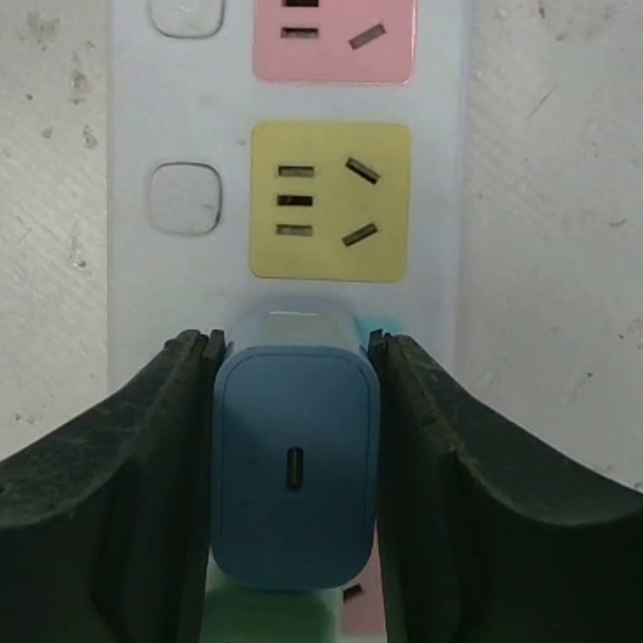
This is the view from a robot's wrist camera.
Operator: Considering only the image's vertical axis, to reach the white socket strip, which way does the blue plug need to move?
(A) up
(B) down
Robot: (A)
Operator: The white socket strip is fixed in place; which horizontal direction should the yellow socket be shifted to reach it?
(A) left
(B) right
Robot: (A)
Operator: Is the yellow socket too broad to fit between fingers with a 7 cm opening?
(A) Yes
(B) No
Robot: (B)
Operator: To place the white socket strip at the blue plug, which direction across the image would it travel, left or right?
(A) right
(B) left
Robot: (A)
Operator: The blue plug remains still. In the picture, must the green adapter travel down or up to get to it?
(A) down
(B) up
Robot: (B)
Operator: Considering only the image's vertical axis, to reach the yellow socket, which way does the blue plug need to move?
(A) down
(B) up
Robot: (B)
